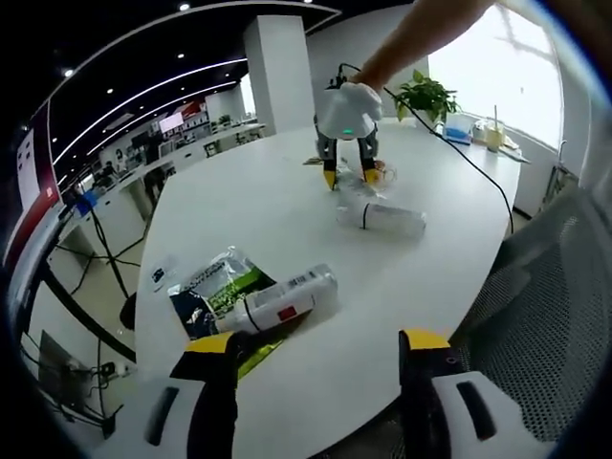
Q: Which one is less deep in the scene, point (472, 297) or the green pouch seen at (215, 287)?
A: point (472, 297)
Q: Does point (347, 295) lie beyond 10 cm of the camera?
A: yep
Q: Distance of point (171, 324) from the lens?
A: around 17.8 cm
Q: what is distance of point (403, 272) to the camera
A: around 20.4 cm
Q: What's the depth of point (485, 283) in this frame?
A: around 16.8 cm
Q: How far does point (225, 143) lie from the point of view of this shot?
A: around 414.1 cm
